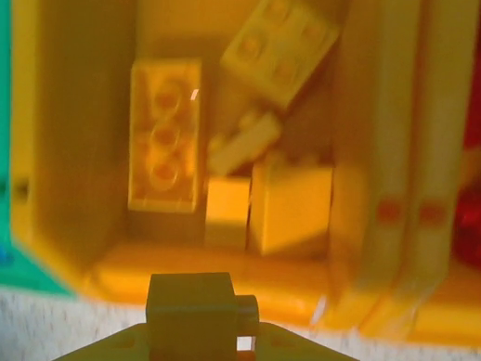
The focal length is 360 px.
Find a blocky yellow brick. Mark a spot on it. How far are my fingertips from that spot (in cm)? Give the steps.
Where the fingertips would meet: at (203, 343), depth ≈ 9.3 cm
Blocky yellow brick: at (284, 40), depth ≈ 13.2 cm
Forward = object depth − fingertip depth = 13.2 − 9.3 = 3.9 cm
Right of the fingertips ≈ 3.0 cm
Down from the fingertips ≈ -9.6 cm
Distance = √(forward² + right² + down²) = √(3.9² + 3.0² + (-9.6)²) = 10.8 cm
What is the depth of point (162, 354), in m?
0.078
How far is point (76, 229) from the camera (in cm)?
14.4
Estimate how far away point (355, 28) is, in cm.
12.4
